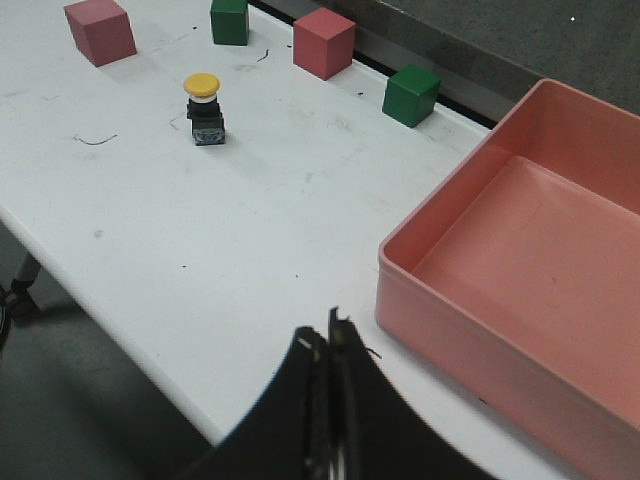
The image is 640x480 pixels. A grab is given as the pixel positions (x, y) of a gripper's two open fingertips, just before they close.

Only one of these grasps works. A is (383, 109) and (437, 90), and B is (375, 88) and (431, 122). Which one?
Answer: B

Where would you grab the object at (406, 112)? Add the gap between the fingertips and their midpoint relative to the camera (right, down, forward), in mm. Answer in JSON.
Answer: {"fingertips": [[384, 84], [439, 115]], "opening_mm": 86, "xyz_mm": [118, -162, 622]}

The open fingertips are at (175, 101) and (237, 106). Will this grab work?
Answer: Yes

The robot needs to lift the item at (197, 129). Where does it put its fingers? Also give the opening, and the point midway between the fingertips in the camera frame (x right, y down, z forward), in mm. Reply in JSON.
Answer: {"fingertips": [[178, 109], [232, 103]], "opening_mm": 60, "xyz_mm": [-124, -136, 550]}

